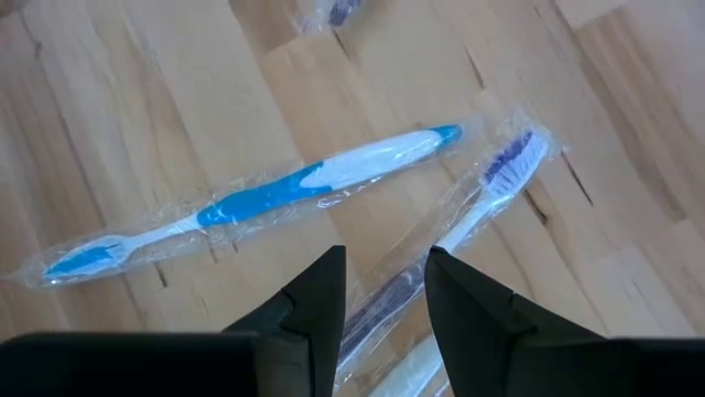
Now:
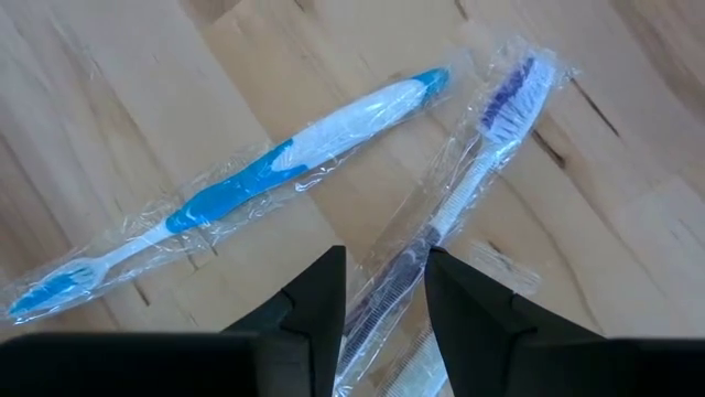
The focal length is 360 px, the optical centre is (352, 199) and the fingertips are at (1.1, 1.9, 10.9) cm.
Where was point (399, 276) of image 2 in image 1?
[395, 294]
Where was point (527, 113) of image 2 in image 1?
[521, 175]
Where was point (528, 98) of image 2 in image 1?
[524, 163]
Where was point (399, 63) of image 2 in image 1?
[422, 114]
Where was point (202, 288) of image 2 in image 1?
[218, 279]
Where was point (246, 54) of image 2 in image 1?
[292, 84]
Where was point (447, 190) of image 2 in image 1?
[447, 227]
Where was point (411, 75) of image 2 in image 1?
[431, 126]
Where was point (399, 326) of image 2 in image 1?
[388, 339]
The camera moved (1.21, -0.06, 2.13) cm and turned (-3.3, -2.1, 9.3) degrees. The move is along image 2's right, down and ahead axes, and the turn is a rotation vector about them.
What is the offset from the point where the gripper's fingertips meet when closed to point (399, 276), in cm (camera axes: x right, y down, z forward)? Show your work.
Same point in image 1: (395, 294)
Lens distortion: small
Corrected for the turn = (395, 294) rotated by (3.3, 2.1, -9.3) degrees = (421, 264)
Parallax in x = 421 - 399 = 22 px
Pixels from centre = 421 - 352 = 69 px
Depth = (focal length * move right - pixels from centre * move ahead) / parallax = (360 * 1.21 - 69 * 2.13) / 22 = (435.6 - 146.97) / 22 = 288.63 / 22 = 13.1 cm
Right of the camera = (x - centre x) * depth / focal length = (399 - 352) * 13.1 / 360 = 1.7 cm
Down from the camera = (y - centre y) * depth / focal length = (276 - 199) * 13.1 / 360 = 2.8 cm
Offset = (right, down, depth) - fingertips = (1.7, 2.8, 13.1) - (1.1, 1.9, 10.9) = (0.6, 0.9, 2.2) cm
Between the fingers? no
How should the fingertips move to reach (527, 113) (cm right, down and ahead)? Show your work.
Same point in image 1: (521, 175)
Lens distortion: small
Corrected for the turn = (521, 175) rotated by (3.3, 2.1, -9.3) degrees = (531, 125)
Parallax in y = 125 - 113 = 12 px
Pixels from centre = 125 - 199 = -74 px
Depth = (focal length * move down - pixels from centre * move ahead) / parallax = (360 * (-0.06) - (-74) * 2.13) / 12 = (-21.6 - (-157.62)) / 12 = 136.02 / 12 = 11.3 cm
Right of the camera = (x - centre x) * depth / focal length = (527 - 352) * 11.3 / 360 = 5.5 cm
Down from the camera = (y - centre y) * depth / focal length = (113 - 199) * 11.3 / 360 = -2.7 cm
Offset = (right, down, depth) - fingertips = (5.5, -2.7, 11.3) - (1.1, 1.9, 10.9) = (4.4, -4.6, 0.4) cm
Between the fingers? no
